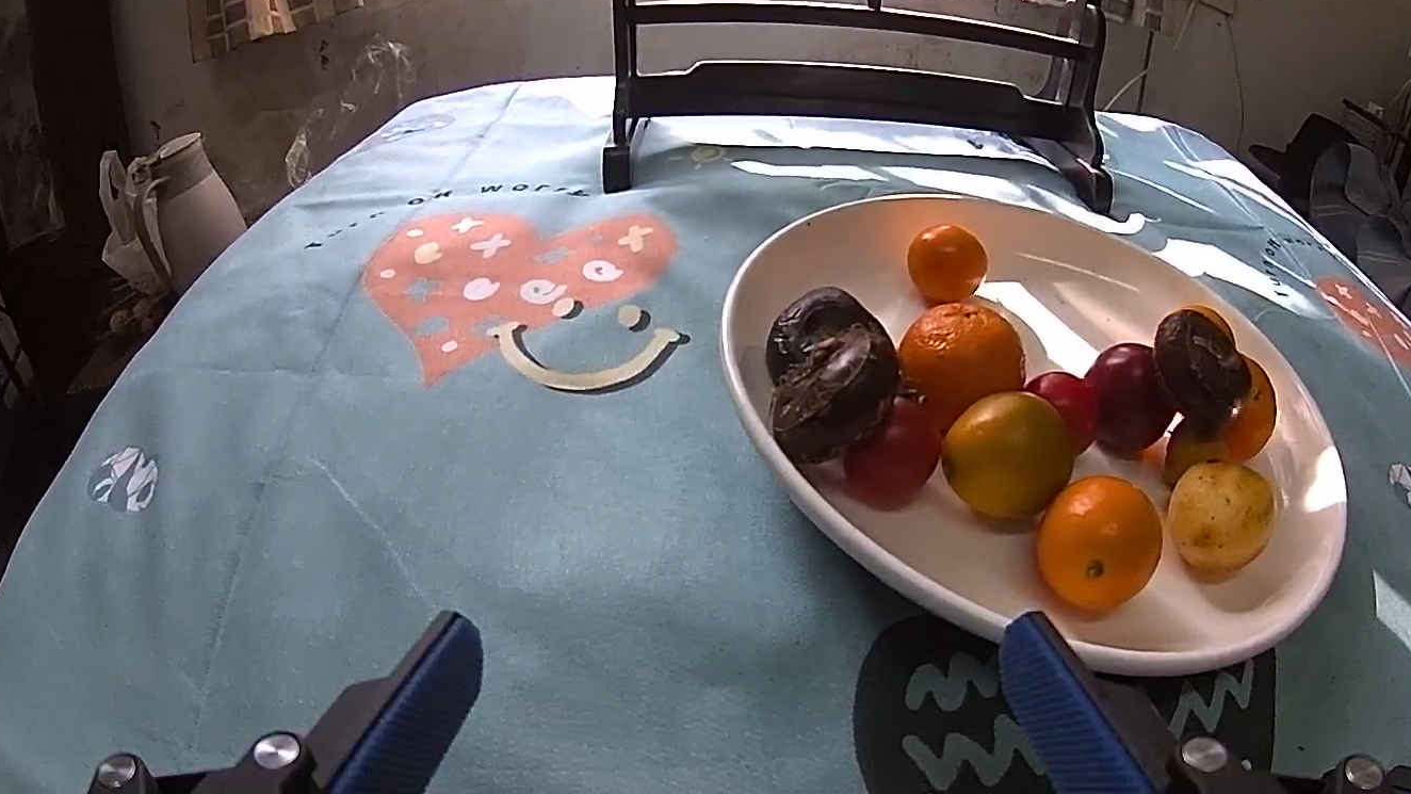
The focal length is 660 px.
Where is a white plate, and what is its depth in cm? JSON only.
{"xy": [1079, 290], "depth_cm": 29.8}
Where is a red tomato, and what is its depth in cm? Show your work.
Pixel: (895, 458)
Edges: (856, 496), (932, 420)
Apparent size = √((932 − 856)² + (496 − 420)²) = 107 px
True size ≈ 3.2 cm
Depth = focal length × true size / apparent size = 660 × 3.2 / 107 = 19.7 cm
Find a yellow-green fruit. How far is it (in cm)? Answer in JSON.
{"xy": [1220, 516], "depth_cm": 16.0}
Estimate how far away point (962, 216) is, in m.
0.308
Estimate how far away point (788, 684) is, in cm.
16.4
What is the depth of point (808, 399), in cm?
17.6
